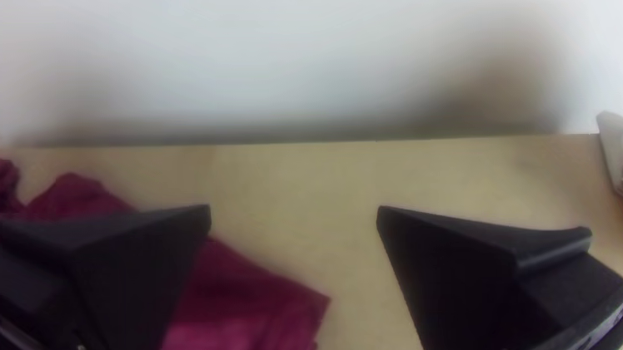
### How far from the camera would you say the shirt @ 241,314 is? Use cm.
13.7 cm

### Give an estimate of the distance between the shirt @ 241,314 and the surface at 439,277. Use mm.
107 mm

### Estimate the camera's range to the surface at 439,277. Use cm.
7.2 cm

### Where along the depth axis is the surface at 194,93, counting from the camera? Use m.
0.360 m

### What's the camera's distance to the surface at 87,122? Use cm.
40.9 cm

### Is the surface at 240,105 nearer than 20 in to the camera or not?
yes

